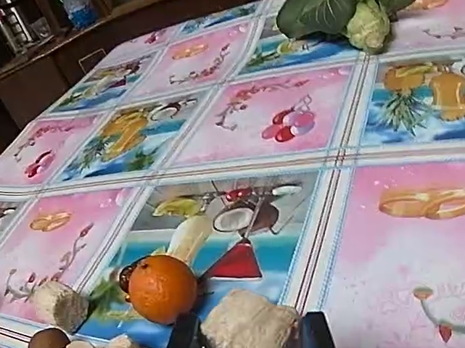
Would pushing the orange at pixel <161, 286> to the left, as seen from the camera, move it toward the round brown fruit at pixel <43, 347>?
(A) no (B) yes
(B)

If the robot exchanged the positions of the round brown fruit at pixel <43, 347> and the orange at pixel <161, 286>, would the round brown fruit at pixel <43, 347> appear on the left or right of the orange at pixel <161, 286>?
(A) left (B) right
(B)

